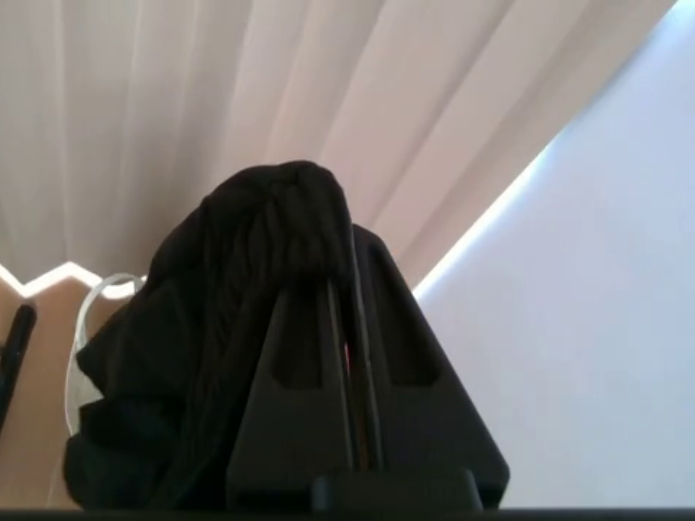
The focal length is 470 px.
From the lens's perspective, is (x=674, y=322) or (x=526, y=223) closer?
(x=674, y=322)

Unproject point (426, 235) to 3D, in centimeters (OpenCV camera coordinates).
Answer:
(19.2, -6.2, 117.0)

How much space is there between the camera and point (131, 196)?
3.074 ft

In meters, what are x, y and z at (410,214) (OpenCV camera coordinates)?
(0.145, -0.105, 1.101)

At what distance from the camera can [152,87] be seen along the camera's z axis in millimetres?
753

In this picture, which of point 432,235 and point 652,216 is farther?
point 432,235

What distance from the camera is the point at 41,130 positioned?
2.678ft

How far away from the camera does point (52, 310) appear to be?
106.9 cm

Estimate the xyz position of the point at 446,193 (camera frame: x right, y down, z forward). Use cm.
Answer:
(21.7, -14.7, 105.5)

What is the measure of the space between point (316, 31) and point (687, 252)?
640 mm

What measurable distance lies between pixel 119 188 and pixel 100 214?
107mm

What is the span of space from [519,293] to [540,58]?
454 millimetres

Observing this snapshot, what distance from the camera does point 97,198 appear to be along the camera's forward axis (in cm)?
94.2

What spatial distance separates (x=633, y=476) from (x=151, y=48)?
3.220 feet

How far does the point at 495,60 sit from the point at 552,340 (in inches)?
20.30

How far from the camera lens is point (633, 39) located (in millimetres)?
807

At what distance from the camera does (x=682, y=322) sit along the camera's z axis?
2.366 ft

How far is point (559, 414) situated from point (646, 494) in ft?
0.579

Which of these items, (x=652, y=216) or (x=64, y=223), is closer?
(x=652, y=216)

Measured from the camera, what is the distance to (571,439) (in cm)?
85.1

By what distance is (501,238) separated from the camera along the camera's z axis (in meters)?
1.086
